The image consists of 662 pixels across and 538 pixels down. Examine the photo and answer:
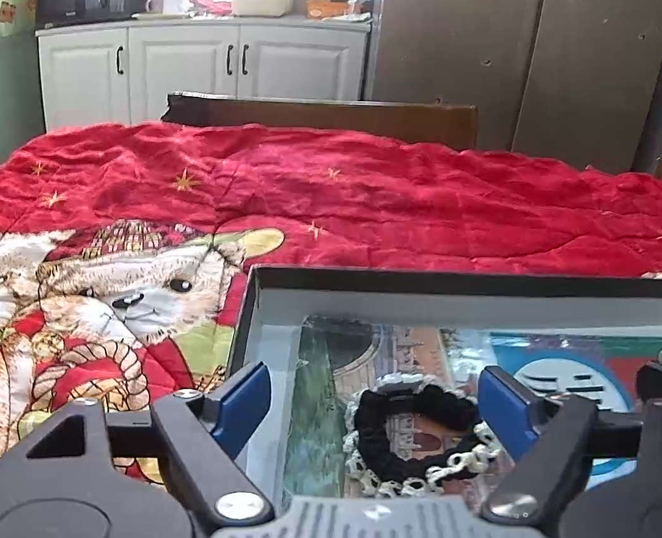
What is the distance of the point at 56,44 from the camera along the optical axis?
1494mm

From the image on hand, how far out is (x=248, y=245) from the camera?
0.33 metres

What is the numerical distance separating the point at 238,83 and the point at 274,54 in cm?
16.8

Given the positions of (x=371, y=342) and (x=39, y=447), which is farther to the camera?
(x=371, y=342)

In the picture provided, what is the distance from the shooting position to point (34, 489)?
58 mm

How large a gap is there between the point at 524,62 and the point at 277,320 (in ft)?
4.10

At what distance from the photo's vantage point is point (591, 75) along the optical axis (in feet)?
3.81

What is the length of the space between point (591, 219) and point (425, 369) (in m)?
0.29

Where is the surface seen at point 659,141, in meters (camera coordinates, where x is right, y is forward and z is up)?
(1.072, 1.223, 0.423)

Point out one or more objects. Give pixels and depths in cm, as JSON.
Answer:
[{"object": "shallow rectangular tray", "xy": [473, 278], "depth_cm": 25.2}, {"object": "black scrunchie", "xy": [416, 425], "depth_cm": 20.4}, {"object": "red quilted cloth", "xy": [385, 198], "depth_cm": 39.1}]

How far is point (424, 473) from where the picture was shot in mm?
167

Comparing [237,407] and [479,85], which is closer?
[237,407]

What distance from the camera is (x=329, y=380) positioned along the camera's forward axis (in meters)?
0.22

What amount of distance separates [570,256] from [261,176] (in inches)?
10.82

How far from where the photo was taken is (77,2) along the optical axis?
1.43m

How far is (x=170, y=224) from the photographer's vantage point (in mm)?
345

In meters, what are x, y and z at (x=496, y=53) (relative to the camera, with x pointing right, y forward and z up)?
(0.458, 1.162, 0.610)

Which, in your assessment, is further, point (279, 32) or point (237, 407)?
point (279, 32)
